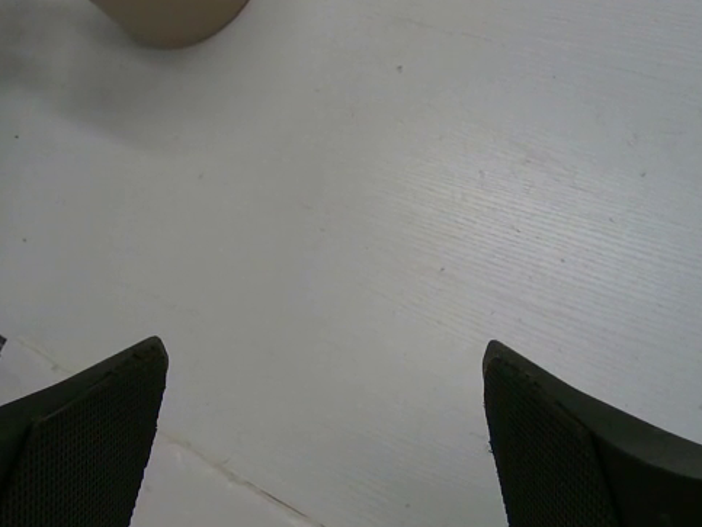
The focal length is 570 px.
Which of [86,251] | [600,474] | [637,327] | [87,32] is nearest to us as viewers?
[600,474]

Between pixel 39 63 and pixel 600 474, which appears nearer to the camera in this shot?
pixel 600 474

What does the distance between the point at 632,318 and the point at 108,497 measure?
13.61 inches

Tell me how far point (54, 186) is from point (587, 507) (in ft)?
1.835

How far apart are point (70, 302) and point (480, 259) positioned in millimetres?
353

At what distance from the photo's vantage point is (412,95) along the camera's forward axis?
45.0 centimetres

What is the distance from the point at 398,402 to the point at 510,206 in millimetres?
160

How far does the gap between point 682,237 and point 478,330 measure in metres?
0.144

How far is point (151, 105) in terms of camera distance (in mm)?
522

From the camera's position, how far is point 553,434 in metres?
0.096

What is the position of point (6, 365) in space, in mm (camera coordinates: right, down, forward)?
(-308, 91, 498)

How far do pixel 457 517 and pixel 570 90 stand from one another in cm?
30.9

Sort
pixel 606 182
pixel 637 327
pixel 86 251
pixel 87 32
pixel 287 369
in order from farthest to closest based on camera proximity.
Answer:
1. pixel 87 32
2. pixel 86 251
3. pixel 287 369
4. pixel 606 182
5. pixel 637 327

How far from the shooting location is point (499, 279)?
39.8 centimetres

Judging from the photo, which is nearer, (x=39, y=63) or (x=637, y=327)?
(x=637, y=327)

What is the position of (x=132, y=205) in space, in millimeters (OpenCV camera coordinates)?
(-192, -51, 501)

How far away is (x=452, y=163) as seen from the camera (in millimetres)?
428

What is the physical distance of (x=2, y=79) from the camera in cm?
58.7

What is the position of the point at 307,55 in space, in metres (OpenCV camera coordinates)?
(-0.037, -0.175, 0.487)

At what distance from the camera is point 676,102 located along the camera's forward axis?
393 mm

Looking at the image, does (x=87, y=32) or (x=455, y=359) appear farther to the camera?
(x=87, y=32)

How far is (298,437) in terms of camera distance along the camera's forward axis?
16.15 inches

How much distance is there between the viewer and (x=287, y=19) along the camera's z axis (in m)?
0.502
